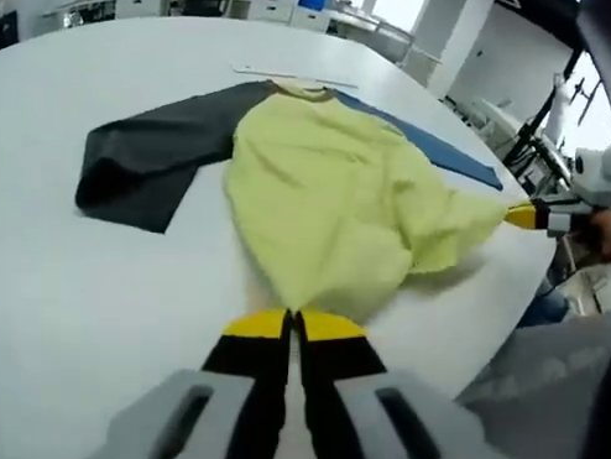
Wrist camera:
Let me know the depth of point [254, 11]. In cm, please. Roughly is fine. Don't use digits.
One hundred sixty-three centimetres.
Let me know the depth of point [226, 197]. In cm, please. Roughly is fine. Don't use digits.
Twenty-four centimetres.
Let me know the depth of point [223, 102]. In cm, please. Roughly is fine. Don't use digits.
Thirty-three centimetres.
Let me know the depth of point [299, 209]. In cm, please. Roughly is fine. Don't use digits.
Twenty-three centimetres.
